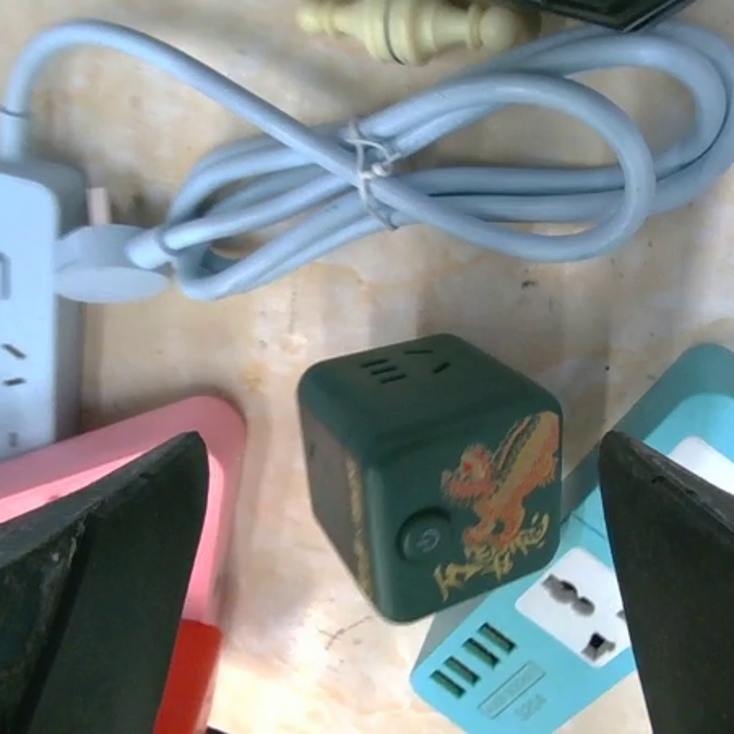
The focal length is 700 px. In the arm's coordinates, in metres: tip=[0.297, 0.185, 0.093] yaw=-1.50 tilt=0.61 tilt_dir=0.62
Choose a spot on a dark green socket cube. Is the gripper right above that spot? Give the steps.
Dark green socket cube: pixel (432, 474)
Spot straight below the gripper: (449, 389)
Gap right in the picture ~ 0.002 m
Gap up in the picture ~ -0.016 m
Picture right, in the arm's axes = (cos(yaw), sin(yaw)) = (cos(-1.50), sin(-1.50)) = (0.071, -0.997)
Picture up, in the arm's axes = (-sin(yaw), cos(yaw)) = (0.997, 0.071)
Move = gap right * picture right + gap up * picture up = 0.002 * (0.071, -0.997) + (-0.016) * (0.997, 0.071) = (-0.016, -0.003) m
New position = tip + move = (0.297, 0.185) + (-0.016, -0.003) = (0.281, 0.182) m
Distance to move = sqrt((-0.016)**2 + (-0.003)**2) = 0.016 m
Lined up (within 0.02 m)? 0.016 < 0.02, so yes
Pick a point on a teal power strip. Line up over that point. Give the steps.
Teal power strip: pixel (578, 604)
Spot straight below the gripper: (449, 389)
Gap right in the picture ~ 0.037 m
Gap up in the picture ~ -0.078 m
Picture right, in the arm's axes = (cos(yaw), sin(yaw)) = (cos(-1.50), sin(-1.50)) = (0.071, -0.997)
Picture up, in the arm's axes = (-sin(yaw), cos(yaw)) = (0.997, 0.071)
Move = gap right * picture right + gap up * picture up = 0.037 * (0.071, -0.997) + (-0.078) * (0.997, 0.071) = (-0.075, -0.042) m
New position = tip + move = (0.297, 0.185) + (-0.075, -0.042) = (0.222, 0.143) m
Distance to move = sqrt((-0.075)**2 + (-0.042)**2) = 0.086 m
Lined up before moving (within 0.02 m)? 0.086 >= 0.02, so no
